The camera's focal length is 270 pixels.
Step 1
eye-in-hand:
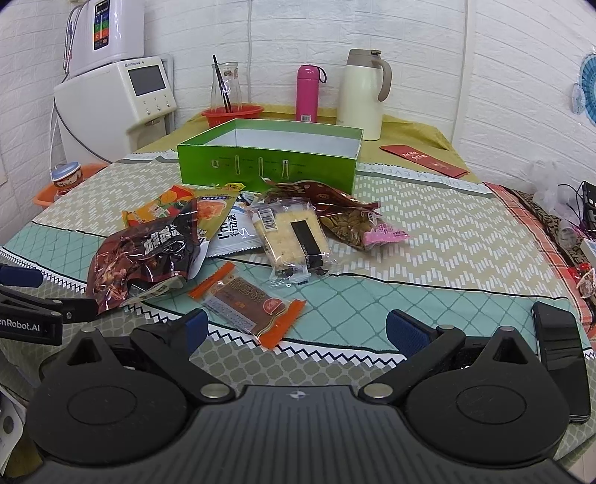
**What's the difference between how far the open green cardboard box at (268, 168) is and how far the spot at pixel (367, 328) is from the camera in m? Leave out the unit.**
0.162

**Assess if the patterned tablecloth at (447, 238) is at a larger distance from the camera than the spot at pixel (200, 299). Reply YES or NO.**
YES

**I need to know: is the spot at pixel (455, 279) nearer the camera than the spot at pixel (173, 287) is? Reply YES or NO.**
NO

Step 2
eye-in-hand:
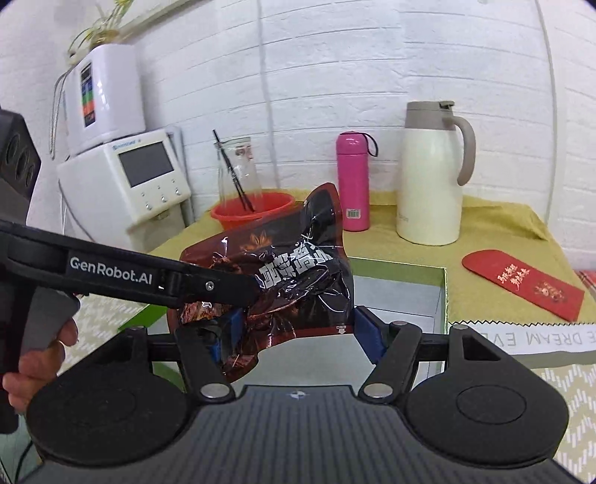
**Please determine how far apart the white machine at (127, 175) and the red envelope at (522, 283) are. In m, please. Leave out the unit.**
0.825

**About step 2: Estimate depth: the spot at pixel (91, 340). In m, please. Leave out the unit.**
0.298

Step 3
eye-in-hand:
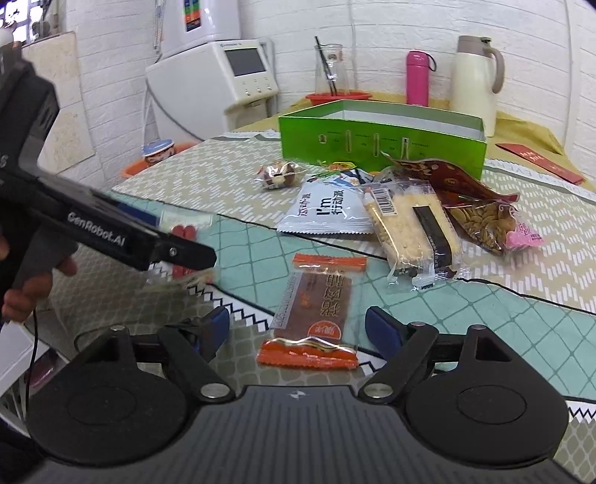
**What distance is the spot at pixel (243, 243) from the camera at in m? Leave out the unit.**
0.240

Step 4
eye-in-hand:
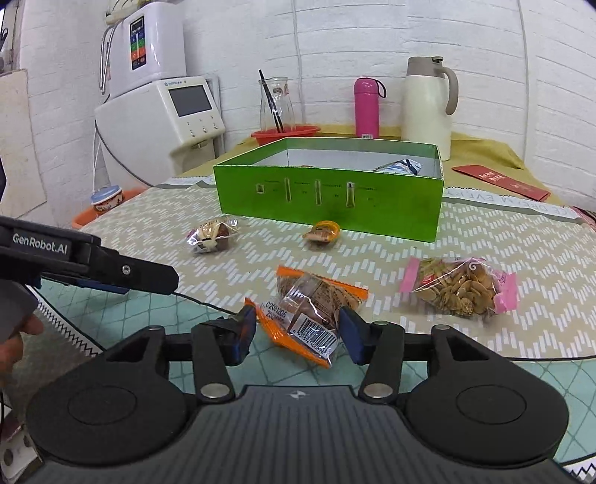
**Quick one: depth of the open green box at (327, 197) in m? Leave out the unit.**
0.294

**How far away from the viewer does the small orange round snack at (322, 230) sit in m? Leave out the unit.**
0.278

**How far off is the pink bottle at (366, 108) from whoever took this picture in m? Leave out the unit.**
0.629

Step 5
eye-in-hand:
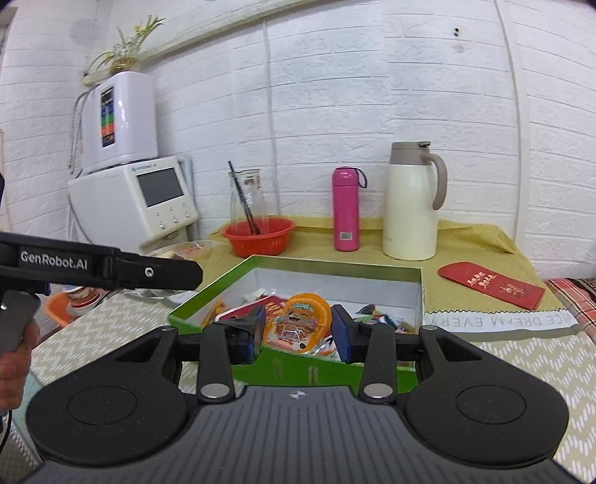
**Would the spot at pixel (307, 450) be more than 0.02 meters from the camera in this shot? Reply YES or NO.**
YES

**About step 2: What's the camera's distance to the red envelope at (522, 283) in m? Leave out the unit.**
0.312

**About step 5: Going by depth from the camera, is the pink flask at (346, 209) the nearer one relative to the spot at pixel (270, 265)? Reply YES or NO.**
NO

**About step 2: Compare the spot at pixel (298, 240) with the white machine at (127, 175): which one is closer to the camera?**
spot at pixel (298, 240)

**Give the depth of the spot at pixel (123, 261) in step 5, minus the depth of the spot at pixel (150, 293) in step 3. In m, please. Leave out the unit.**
-0.090

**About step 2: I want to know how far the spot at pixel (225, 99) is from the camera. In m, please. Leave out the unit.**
0.624

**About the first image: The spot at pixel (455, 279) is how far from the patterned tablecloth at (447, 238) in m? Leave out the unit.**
0.077

